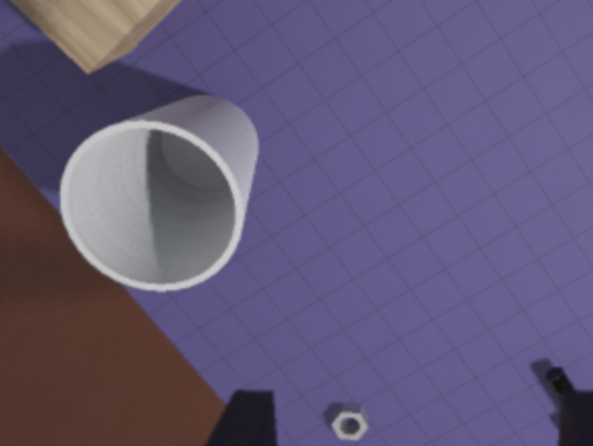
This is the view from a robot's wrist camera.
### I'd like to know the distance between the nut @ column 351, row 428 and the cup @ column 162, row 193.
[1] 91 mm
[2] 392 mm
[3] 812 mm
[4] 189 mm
[4]

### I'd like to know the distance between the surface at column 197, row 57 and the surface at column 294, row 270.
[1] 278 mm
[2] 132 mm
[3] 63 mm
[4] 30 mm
[2]

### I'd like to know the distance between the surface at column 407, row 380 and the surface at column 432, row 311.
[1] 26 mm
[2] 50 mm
[2]

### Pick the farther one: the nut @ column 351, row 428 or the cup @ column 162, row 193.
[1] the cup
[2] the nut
[2]

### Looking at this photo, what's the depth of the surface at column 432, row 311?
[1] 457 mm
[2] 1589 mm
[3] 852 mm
[1]

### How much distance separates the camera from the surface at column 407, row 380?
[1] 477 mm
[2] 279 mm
[1]

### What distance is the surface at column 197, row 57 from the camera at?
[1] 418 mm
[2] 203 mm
[1]

